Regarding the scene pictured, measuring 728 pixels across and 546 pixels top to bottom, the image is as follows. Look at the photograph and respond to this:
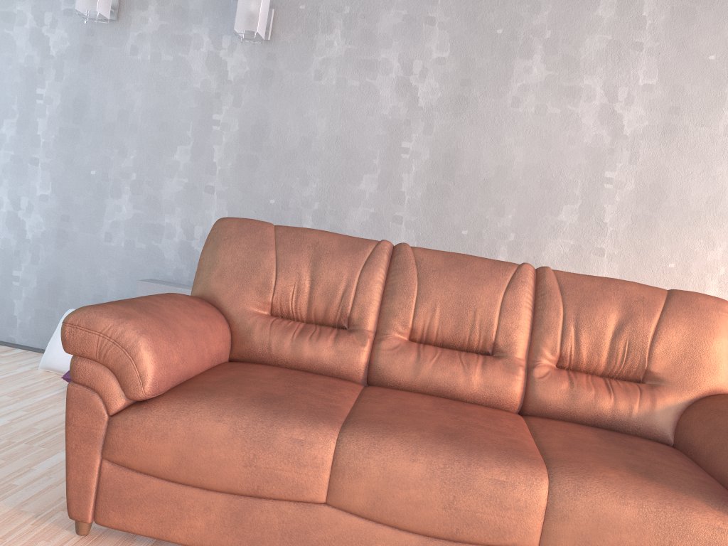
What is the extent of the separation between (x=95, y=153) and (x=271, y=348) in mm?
1982

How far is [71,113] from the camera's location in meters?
3.56

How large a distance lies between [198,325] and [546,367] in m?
1.22

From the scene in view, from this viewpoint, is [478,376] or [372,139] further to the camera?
[372,139]

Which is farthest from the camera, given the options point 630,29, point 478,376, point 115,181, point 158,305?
point 115,181

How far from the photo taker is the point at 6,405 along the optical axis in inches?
107

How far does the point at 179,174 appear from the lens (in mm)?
3497

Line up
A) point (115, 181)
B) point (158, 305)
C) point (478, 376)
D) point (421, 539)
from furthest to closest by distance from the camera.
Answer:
point (115, 181) > point (478, 376) > point (158, 305) > point (421, 539)

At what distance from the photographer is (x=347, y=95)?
132 inches

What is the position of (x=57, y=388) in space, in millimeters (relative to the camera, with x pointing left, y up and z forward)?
(1479, -558, 3046)

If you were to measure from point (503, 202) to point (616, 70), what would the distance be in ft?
2.82

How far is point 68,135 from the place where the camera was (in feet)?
11.7

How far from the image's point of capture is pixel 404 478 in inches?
64.0

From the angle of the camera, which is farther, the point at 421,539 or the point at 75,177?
the point at 75,177

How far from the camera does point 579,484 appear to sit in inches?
63.4

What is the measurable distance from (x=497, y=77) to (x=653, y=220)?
1081 millimetres

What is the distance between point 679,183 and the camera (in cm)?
318

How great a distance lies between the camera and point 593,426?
216 cm

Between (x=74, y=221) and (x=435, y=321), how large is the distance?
92.3 inches

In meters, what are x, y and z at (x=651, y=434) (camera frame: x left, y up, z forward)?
(-0.98, -0.55, 2.14)

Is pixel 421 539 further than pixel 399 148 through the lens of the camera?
No

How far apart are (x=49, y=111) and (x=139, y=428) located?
2580mm

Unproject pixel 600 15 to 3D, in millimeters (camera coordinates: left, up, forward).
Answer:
(-1196, 1304, 3190)
